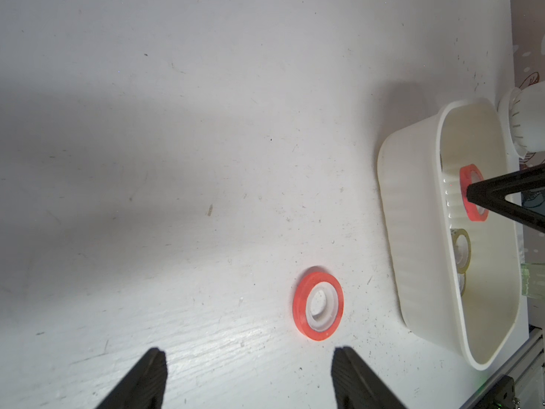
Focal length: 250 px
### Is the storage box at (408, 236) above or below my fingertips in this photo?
In the photo, the storage box at (408, 236) is above the fingertips.

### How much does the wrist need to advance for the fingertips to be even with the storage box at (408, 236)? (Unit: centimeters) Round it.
Something like 15cm.

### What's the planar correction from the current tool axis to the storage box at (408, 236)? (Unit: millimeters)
Go 155mm right and 41mm down.

